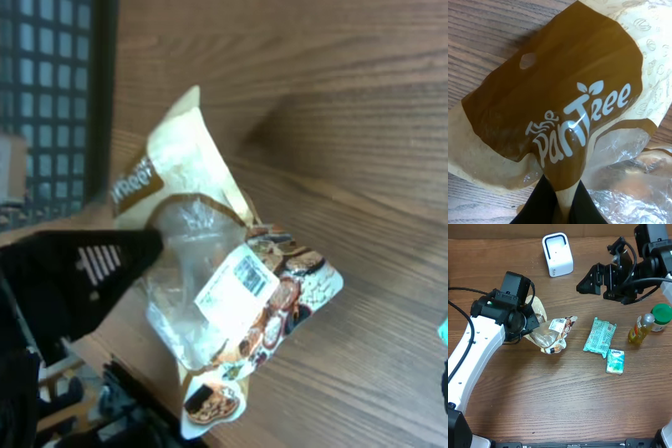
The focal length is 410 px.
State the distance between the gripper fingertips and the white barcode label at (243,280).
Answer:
0.138 metres.
